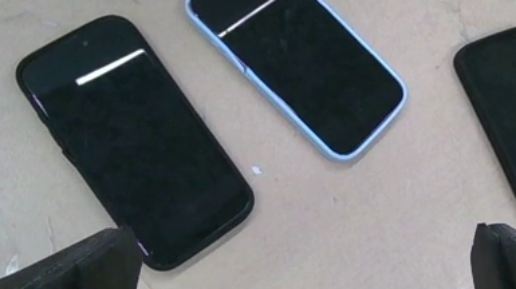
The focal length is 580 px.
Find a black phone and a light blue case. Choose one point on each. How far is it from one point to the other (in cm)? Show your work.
Black phone: pixel (133, 135), depth ≈ 34.0 cm
Light blue case: pixel (279, 102), depth ≈ 36.9 cm
Gap across the image ≈ 8.6 cm
Depth gap = 36.9 − 34.0 = 2.9 cm
Total distance = √(gap across the image² + depth gap²) = √(8.6² + 2.9²) = 9.1 cm
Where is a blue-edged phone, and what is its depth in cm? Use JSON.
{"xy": [283, 35], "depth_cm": 38.0}
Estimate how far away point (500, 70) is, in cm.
42.6
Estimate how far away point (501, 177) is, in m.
0.41
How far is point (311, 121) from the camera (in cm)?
37.2
